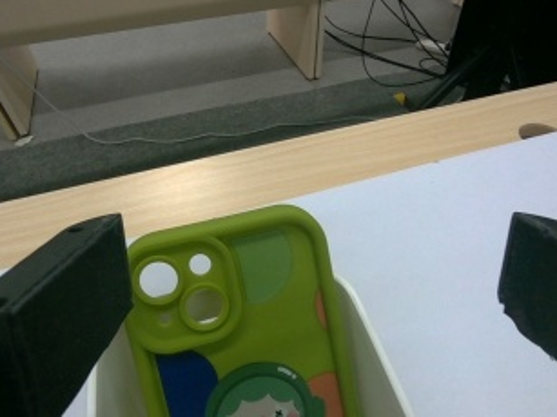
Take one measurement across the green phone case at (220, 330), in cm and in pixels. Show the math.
Real size ≈ 7.5 cm
Endpoints: (130, 349), (335, 307)
Size in pixels = √((335 - 130)² + (349 - 307)²) = 209 px
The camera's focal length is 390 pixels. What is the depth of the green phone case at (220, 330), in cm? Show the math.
Depth = focal length × real size / size in pixels = 390 × 7.5 / 209 = 14.0 cm
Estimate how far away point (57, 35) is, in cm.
135.1
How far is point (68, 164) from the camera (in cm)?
137.7
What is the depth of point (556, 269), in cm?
7.7
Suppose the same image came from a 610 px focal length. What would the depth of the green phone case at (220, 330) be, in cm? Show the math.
Depth = focal length × real size / size in pixels = 610 × 7.5 / 209 = 21.9 cm
